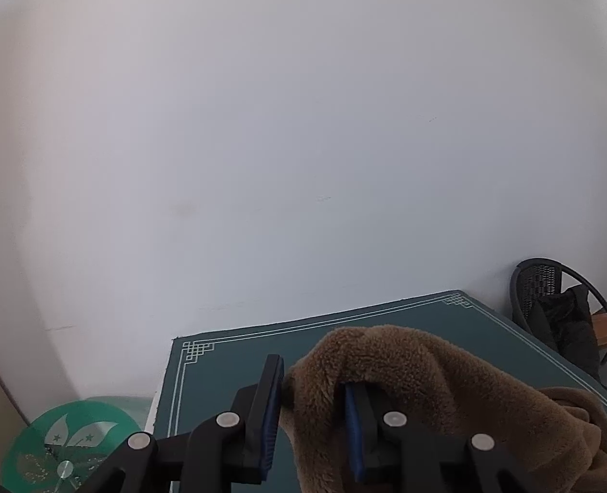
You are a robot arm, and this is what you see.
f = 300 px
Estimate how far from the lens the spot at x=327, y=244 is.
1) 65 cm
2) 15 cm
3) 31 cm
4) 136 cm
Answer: 1) 65 cm
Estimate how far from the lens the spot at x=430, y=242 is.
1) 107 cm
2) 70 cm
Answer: 2) 70 cm
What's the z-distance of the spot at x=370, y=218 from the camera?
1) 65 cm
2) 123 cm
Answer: 1) 65 cm
